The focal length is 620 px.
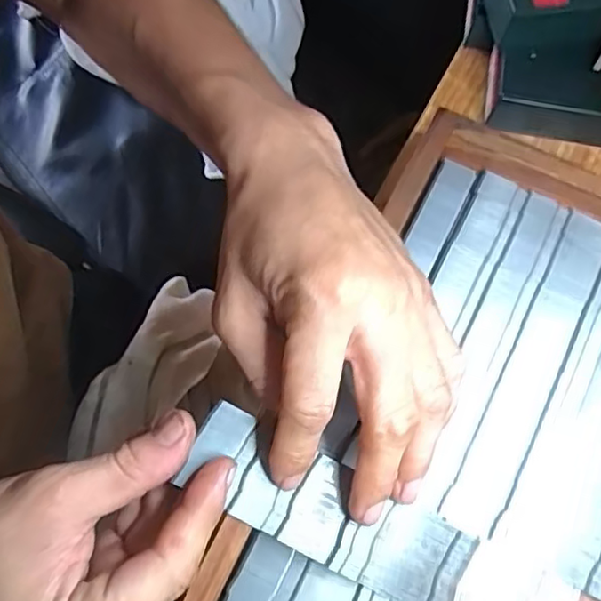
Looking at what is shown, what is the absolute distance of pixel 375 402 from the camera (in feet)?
0.770

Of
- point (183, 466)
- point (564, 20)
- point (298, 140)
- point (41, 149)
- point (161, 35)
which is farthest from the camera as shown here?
point (41, 149)

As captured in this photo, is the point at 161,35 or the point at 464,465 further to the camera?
the point at 161,35

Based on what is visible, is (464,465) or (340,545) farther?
(464,465)

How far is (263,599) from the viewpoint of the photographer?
0.268m

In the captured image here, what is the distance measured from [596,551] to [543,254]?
0.145m

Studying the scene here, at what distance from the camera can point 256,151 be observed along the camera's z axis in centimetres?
26.8

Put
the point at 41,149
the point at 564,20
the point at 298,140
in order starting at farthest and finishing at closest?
the point at 41,149 → the point at 564,20 → the point at 298,140

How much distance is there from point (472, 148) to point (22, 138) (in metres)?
0.700

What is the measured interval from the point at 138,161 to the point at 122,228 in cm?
8.6

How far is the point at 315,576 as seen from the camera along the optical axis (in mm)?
271

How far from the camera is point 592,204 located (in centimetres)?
32.5

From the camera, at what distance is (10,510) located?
0.232 m

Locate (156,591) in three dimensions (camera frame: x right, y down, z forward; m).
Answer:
(-0.053, 0.107, 0.222)

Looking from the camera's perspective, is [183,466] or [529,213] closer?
[183,466]

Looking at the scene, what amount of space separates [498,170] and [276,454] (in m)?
0.196

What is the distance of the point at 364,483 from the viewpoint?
0.811ft

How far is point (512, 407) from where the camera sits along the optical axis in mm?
298

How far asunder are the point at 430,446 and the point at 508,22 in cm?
26.1

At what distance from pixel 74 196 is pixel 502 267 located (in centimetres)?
61.8

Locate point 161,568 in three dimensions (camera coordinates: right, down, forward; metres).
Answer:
(-0.051, 0.099, 0.224)

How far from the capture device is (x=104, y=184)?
785 millimetres

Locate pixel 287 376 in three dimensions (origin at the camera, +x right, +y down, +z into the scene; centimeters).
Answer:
(-0.5, 2.8, 22.8)
